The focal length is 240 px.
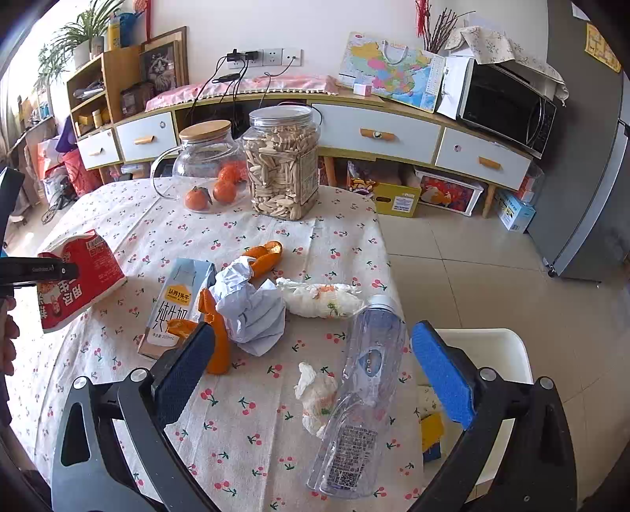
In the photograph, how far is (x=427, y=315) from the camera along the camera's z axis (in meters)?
0.60

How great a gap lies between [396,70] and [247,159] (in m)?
0.85

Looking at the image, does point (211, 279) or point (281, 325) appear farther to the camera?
point (211, 279)

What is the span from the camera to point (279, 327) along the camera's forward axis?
212 mm

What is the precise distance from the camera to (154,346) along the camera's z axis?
17.1 centimetres

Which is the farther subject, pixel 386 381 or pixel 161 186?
pixel 161 186

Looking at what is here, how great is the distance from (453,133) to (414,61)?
352mm

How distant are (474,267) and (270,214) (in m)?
0.75

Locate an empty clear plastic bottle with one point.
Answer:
(362, 394)

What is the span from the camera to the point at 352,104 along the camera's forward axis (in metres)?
0.70

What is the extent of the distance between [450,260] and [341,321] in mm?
680

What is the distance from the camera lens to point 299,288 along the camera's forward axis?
232mm

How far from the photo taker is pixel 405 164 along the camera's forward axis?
1.00 metres

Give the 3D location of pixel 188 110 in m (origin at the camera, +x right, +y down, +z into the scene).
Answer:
(-0.518, -0.597, 0.761)

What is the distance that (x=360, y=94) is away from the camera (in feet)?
2.42

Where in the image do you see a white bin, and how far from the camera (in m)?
(500, 355), 0.290 m

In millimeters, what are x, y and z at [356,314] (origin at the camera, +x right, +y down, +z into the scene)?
(36, 50, 207)

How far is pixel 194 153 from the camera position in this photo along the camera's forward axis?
1.000 ft

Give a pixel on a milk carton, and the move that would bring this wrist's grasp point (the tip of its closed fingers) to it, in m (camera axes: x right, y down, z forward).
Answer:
[177,307], offset (-0.137, 0.014, 0.080)

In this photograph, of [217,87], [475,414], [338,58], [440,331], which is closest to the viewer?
[475,414]
